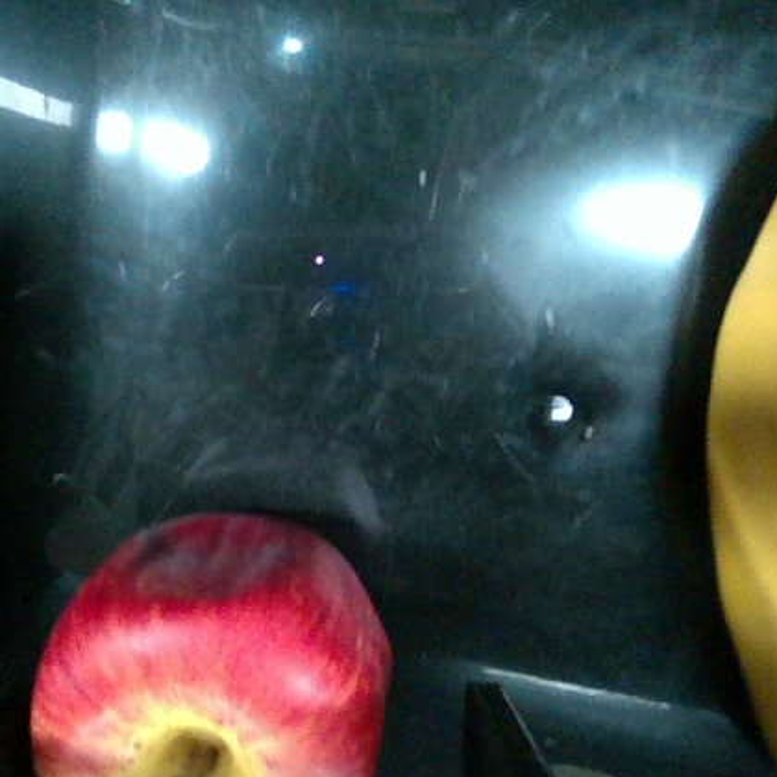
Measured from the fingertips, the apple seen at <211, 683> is 0.05 m away.
